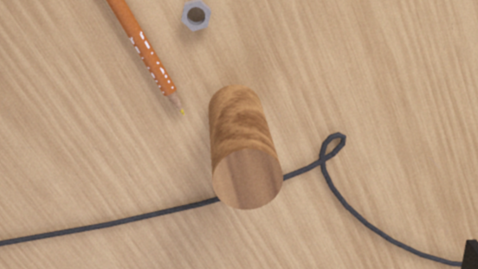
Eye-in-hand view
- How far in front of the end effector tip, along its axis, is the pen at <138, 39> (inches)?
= 6.5
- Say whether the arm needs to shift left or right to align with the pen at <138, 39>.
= left
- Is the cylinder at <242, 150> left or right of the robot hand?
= right
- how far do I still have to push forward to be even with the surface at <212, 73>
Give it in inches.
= 7.0
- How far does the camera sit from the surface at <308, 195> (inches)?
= 11.5
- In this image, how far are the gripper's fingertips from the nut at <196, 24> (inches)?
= 6.7
